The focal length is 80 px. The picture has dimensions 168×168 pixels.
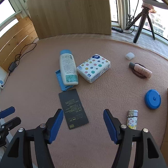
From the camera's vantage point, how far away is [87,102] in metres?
0.180

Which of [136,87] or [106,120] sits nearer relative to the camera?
[106,120]

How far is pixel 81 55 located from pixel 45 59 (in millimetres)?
168

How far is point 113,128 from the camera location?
0.232 ft

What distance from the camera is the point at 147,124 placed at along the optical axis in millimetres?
120

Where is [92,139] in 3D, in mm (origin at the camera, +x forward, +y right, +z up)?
(136, 18, -115)

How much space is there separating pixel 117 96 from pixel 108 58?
0.407 ft

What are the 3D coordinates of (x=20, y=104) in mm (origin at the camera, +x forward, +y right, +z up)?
(229, -248, -73)

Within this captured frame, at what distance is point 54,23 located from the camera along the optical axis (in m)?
0.360

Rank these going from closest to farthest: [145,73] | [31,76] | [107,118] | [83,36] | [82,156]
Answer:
1. [107,118]
2. [82,156]
3. [145,73]
4. [31,76]
5. [83,36]

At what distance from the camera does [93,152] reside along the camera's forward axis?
12.1 centimetres

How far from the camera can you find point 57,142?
0.475ft

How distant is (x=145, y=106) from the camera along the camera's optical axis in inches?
5.57

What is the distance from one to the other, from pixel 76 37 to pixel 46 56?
176 millimetres

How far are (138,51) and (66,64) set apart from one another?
0.829ft

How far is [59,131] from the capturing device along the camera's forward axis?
0.159 metres

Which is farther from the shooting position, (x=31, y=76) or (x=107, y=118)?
(x=31, y=76)
